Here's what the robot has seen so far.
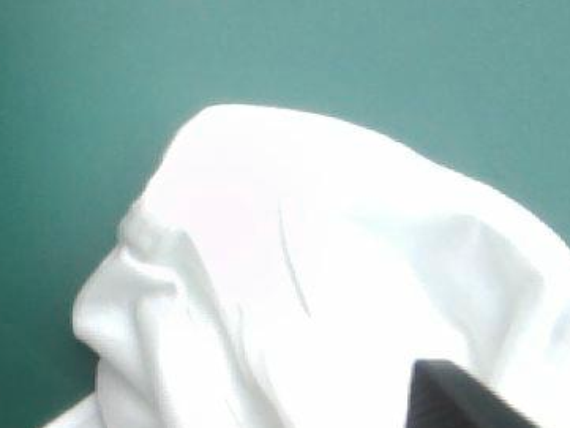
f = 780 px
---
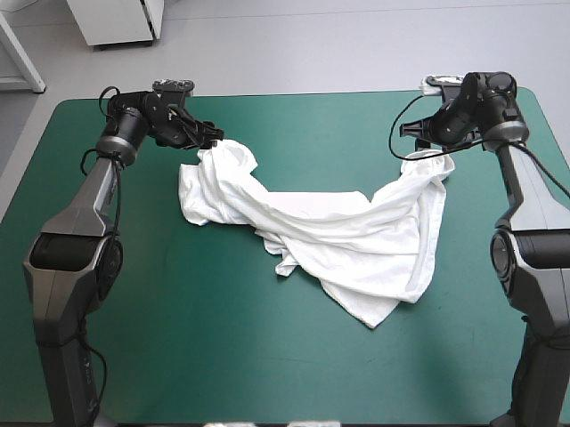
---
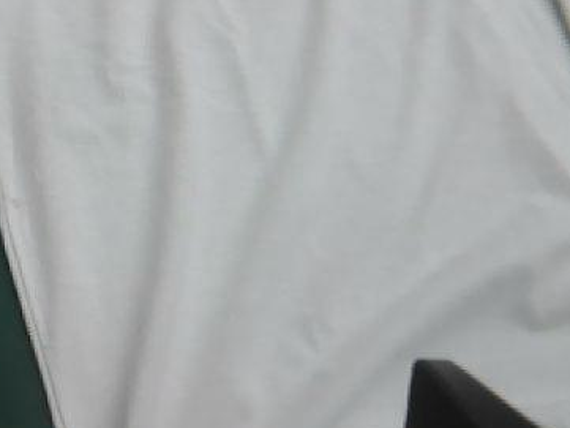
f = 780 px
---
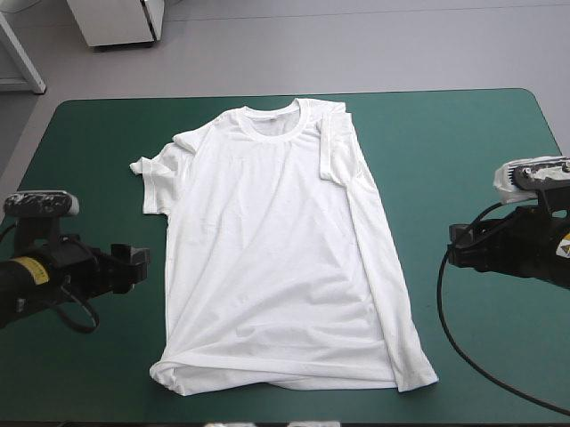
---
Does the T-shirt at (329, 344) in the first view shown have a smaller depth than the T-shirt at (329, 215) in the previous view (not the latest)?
yes
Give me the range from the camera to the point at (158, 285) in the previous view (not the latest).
37.5 cm
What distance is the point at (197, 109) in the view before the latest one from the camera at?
41.0 cm
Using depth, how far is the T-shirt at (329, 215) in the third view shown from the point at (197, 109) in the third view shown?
8.9 cm
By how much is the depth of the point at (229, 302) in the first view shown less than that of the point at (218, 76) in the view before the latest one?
21.5 cm
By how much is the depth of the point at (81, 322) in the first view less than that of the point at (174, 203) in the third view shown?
19.2 cm
